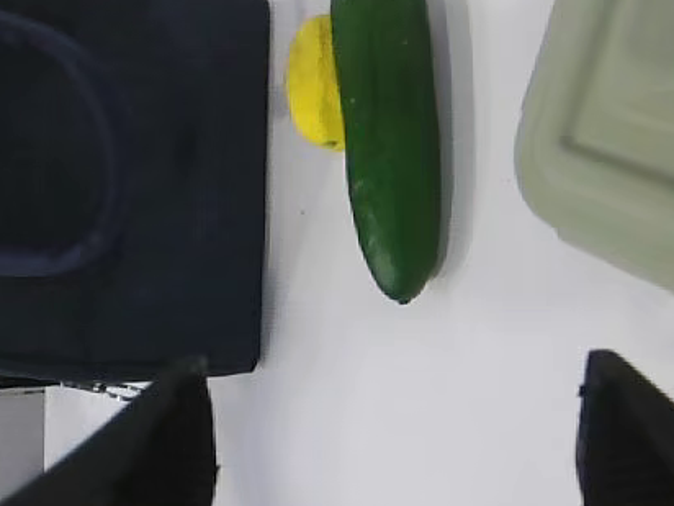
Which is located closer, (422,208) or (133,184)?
(422,208)

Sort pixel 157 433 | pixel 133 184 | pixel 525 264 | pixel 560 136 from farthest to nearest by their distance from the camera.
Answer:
1. pixel 133 184
2. pixel 525 264
3. pixel 560 136
4. pixel 157 433

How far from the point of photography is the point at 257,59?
0.49 m

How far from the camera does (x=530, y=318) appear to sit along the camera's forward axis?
30.8 centimetres

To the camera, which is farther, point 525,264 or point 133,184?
point 133,184

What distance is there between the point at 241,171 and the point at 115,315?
10.8 centimetres

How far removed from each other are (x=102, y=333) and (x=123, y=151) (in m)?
0.11

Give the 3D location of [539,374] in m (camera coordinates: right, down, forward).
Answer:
(0.077, 0.046, 0.304)

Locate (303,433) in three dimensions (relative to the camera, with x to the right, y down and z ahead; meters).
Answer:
(-0.018, 0.099, 0.445)

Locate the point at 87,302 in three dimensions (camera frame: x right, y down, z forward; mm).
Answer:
(-132, 26, 440)

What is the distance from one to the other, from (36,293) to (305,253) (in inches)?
5.46

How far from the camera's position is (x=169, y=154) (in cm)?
45.9

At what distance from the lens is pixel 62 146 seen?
16.31 inches

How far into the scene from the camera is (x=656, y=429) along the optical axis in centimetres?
9.1

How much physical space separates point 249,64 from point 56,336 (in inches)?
7.46

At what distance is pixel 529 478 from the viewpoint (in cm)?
30.5

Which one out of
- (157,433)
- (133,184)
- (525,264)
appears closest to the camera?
(157,433)

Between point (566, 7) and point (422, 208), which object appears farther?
point (422, 208)

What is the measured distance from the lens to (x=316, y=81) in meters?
0.38

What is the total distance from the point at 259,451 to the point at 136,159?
0.604ft

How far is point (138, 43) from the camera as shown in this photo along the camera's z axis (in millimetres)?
463

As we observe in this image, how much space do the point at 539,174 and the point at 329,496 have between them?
251 mm

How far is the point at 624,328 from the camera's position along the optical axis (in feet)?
0.89
